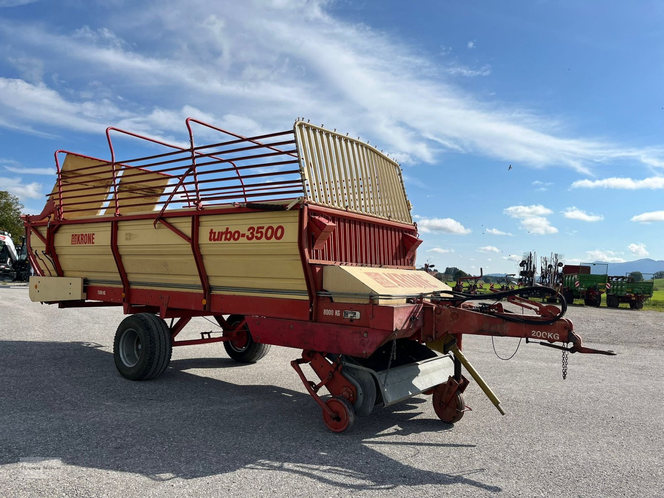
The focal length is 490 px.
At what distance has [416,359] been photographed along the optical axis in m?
5.33

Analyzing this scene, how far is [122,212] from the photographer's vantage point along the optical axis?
8461 mm

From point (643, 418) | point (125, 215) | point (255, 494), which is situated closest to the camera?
point (255, 494)

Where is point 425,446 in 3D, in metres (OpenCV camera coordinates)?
(0.84, 1.75, 4.38)

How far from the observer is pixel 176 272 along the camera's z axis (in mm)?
6066

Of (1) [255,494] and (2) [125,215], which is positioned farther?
(2) [125,215]

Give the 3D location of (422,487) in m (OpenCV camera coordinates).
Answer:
(0.65, 1.72, 3.54)

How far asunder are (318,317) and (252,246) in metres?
1.01

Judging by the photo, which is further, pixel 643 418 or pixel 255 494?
pixel 643 418

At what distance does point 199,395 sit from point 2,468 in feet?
7.64

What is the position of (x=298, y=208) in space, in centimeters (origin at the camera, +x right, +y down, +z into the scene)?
(-32, -38, 466)

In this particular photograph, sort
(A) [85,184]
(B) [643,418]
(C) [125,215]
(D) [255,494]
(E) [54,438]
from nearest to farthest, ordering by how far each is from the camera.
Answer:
(D) [255,494]
(E) [54,438]
(B) [643,418]
(C) [125,215]
(A) [85,184]

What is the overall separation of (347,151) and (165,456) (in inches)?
140

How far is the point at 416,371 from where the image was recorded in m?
5.05

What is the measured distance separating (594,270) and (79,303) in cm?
2858

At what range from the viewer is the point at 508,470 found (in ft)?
12.7

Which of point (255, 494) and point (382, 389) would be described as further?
point (382, 389)

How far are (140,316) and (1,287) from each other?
19.9 meters

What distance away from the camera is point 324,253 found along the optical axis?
195 inches

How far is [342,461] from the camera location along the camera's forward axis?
396 cm

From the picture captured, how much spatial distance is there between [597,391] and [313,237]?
14.8 feet

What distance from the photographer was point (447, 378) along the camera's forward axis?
5.34m

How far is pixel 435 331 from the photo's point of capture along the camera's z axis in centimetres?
482
